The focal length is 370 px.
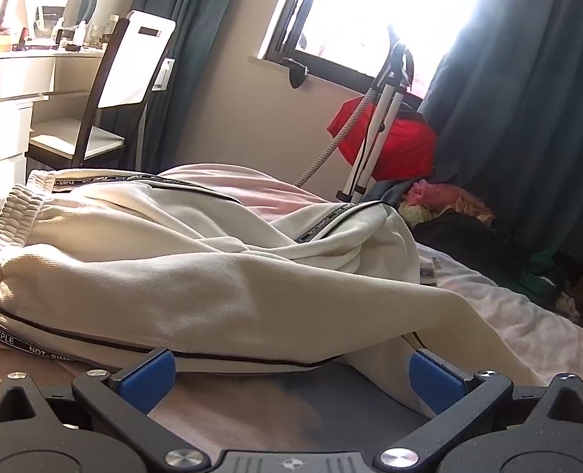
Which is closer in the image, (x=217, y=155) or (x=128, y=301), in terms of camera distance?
(x=128, y=301)

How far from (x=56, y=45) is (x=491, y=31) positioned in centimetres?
173.6

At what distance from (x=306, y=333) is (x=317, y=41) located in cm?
180.7

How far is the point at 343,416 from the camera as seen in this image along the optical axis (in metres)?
0.271

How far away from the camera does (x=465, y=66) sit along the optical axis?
136.4 cm

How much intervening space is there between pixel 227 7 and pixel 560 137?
1737 mm

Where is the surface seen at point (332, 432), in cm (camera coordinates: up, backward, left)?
(-15.0, -25.4, -3.1)

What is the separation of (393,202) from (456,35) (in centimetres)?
82.9

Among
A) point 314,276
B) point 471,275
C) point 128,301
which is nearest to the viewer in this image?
point 128,301

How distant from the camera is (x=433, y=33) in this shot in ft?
4.907

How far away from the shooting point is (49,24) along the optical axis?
3.518 feet

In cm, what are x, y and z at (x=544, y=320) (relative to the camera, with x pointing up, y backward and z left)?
(-16.4, -61.2, -52.3)

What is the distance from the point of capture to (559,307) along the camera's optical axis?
1120 mm

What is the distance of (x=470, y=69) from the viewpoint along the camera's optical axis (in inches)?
53.57

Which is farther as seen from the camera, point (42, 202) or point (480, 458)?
point (42, 202)

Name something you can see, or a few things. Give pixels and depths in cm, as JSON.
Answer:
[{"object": "red bag", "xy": [389, 148], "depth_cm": 130.7}]

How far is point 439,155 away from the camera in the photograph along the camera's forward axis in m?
1.489

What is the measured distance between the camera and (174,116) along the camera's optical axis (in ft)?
5.746
